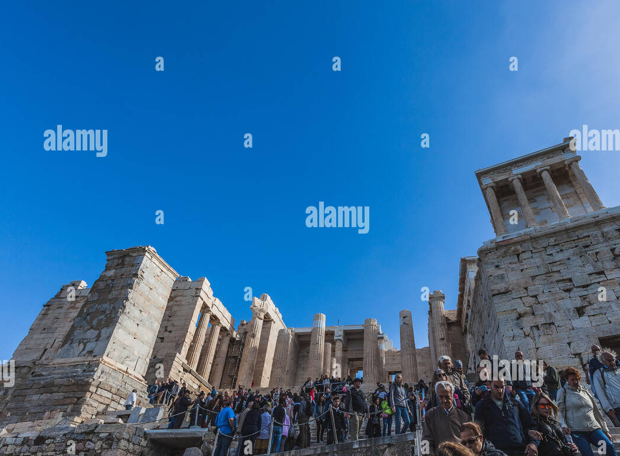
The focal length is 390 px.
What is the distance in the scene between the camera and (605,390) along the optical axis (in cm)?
591

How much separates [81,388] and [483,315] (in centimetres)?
1456

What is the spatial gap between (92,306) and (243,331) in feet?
62.0

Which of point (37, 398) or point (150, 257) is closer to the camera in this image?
point (37, 398)

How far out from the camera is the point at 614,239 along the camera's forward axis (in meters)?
12.2

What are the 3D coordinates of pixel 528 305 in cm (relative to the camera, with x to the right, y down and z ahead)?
(719, 255, 1209)

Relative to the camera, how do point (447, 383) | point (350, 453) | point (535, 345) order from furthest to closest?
point (535, 345) → point (350, 453) → point (447, 383)

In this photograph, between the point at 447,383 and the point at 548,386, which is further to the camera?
the point at 548,386

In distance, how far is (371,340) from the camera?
26871 millimetres

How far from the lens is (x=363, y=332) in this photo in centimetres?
3197

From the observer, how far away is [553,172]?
20.2 m

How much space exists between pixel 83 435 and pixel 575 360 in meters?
13.4

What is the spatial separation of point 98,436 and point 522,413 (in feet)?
32.6

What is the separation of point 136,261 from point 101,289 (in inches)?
60.8

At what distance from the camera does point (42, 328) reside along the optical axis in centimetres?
2642

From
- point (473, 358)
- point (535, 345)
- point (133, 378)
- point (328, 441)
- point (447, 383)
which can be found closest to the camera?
point (447, 383)

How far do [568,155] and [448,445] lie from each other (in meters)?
21.7

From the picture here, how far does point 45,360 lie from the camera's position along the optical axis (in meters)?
13.4

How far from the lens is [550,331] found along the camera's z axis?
11195mm

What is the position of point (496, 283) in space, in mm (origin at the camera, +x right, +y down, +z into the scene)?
(6684, 1992, 13272)

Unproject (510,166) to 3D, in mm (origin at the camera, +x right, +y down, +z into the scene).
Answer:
(11167, -3389, 20839)

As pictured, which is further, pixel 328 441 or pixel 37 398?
pixel 37 398

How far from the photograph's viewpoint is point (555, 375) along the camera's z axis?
745 centimetres
